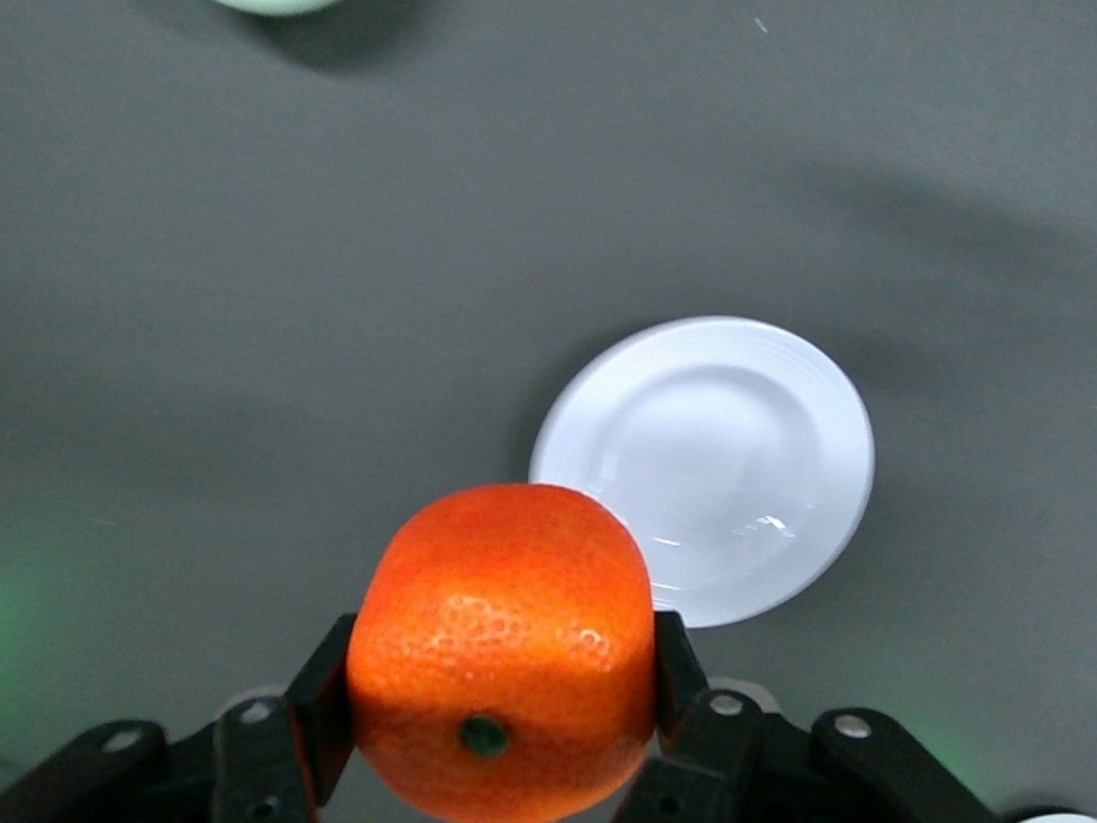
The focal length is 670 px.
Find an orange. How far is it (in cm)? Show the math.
Position in the image: (501, 655)
Edge pixels: (348, 653), (653, 653)
Apparent size = 653 - 348 = 305 px
Actual size ≈ 6.2 cm
Distance from the camera = focal length · actual size / apparent size = 670 · 6.2 / 305 = 13.6 cm
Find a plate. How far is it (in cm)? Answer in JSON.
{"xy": [717, 432], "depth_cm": 44.4}
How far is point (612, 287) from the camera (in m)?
0.414
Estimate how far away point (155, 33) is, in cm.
35.3
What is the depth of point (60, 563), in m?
0.455
